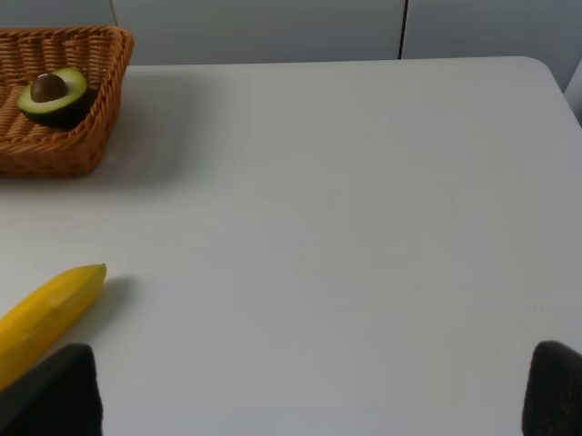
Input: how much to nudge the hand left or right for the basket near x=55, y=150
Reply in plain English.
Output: Just about 0.202 m to the left.
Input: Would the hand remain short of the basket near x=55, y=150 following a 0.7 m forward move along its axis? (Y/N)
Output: N
